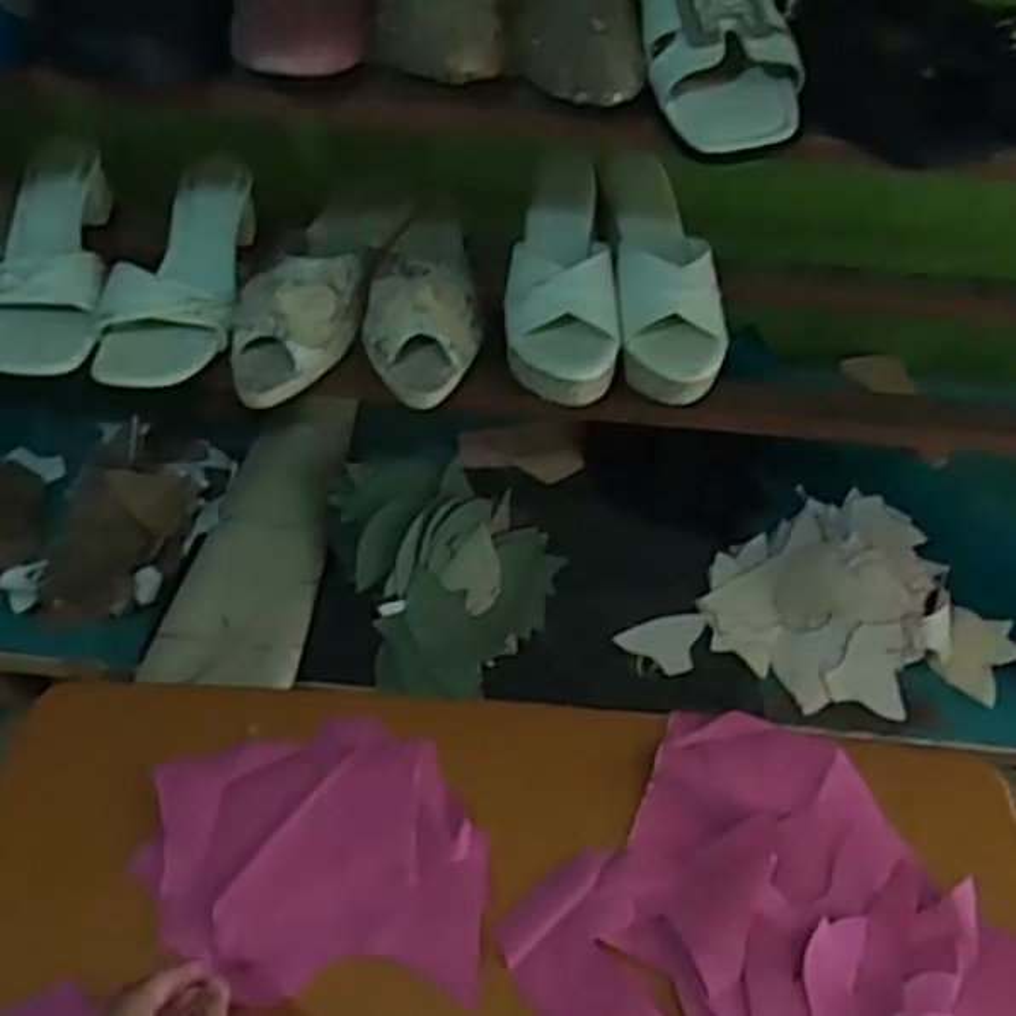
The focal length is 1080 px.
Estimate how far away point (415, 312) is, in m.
0.82
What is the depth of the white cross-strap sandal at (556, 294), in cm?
83.5
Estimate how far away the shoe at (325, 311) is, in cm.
85.2
